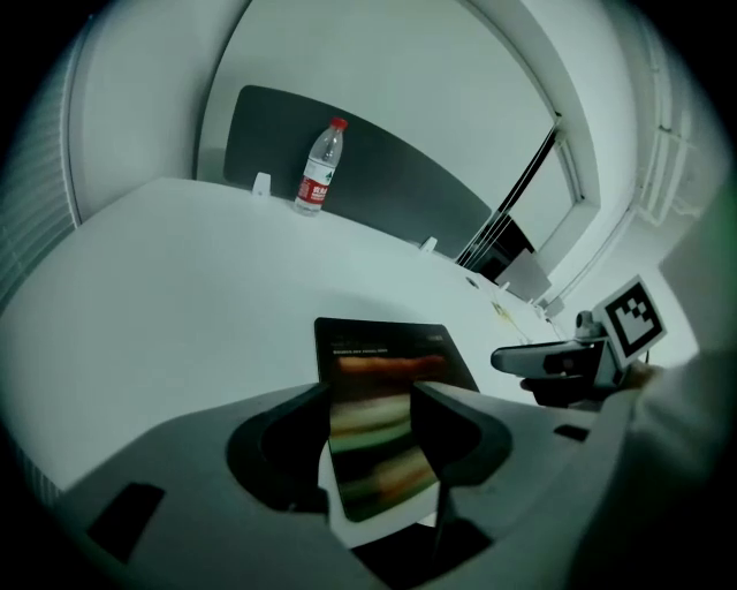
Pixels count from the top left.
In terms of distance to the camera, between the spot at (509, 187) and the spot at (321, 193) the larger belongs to the spot at (509, 187).
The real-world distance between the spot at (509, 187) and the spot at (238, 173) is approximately 109cm.
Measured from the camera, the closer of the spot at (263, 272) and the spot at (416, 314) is the spot at (263, 272).
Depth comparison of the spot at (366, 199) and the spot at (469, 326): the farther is the spot at (366, 199).
